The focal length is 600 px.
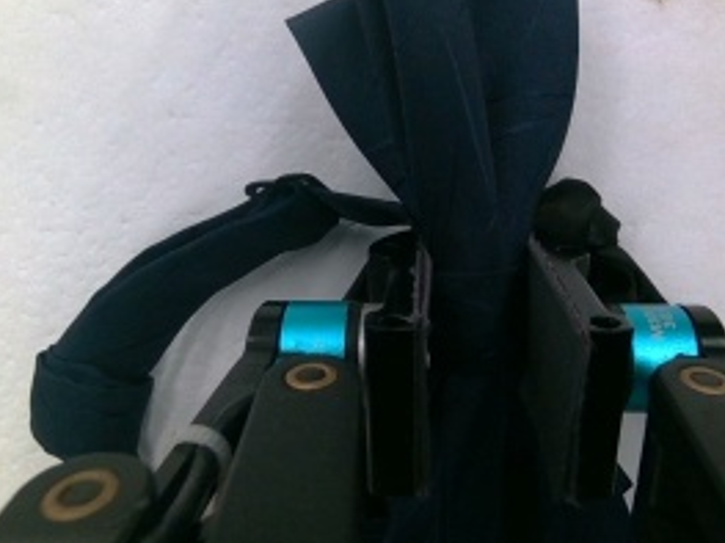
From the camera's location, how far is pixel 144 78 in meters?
0.125

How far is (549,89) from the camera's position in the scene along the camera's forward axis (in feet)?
0.286

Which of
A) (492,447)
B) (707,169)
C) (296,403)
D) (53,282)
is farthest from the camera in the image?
(53,282)

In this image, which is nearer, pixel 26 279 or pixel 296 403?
pixel 296 403

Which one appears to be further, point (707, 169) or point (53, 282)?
point (53, 282)

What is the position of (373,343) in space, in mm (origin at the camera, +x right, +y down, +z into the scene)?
(1, 8, 72)

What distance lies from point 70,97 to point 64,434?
2.72 inches

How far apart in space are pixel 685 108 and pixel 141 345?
10.6 centimetres

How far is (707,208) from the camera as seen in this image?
0.355ft

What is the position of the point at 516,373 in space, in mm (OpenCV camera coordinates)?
(23, 15, 88)

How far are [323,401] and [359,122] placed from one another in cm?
4.2

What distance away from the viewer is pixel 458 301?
0.087 metres

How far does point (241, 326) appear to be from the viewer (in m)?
0.127

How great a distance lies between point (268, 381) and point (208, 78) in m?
0.077

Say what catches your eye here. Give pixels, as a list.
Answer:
- bow tie (467, 130)

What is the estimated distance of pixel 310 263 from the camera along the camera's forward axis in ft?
0.399

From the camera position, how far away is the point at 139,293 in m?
0.094

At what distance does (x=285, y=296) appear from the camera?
0.124 meters
